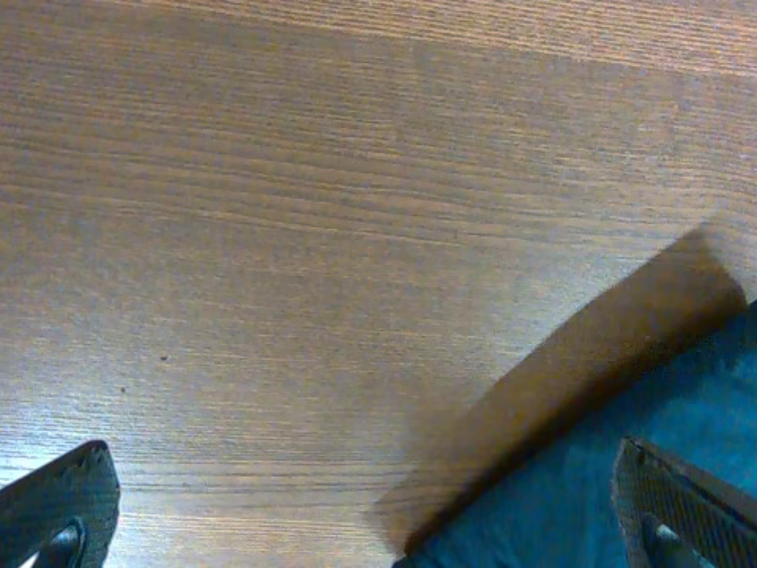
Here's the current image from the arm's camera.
How far is the fabric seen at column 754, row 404 from the end effector fingertips? Roughly is fine. -> 10 inches.
